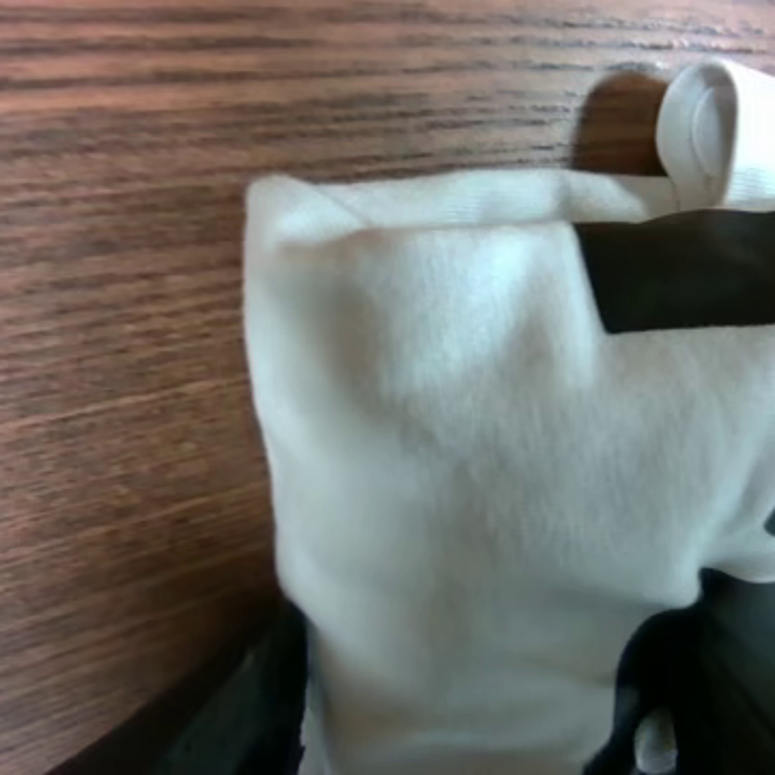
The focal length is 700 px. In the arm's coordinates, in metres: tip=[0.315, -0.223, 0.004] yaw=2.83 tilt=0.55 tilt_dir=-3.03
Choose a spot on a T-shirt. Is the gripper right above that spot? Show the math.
T-shirt: pixel (513, 410)
Spot straight below the gripper: (485, 636)
Offset right in the image ≈ -0.006 m, ignoring height (the point only appears right of the landing spot because of the viewpoint)
Offset up in the image ≈ 0.037 m
Image right, in the arm's axes = (cos(yaw), sin(yaw)) = (cos(2.83), sin(2.83)) = (-0.952, 0.307)
Image up, in the arm's axes = (-sin(yaw), cos(yaw)) = (-0.307, -0.952)
Move = offset right * image right + offset up * image up = -0.006 * (-0.952, 0.307) + 0.037 * (-0.307, -0.952) = (-0.006, -0.037) m
Target = tip + move = (0.315, -0.223) + (-0.006, -0.037) = (0.309, -0.260) m
Length of the move = sqrt((-0.006)^2 + (-0.037)^2) = 0.037 m
Lined up (within 0.02 m)? 0.037 >= 0.02, so no
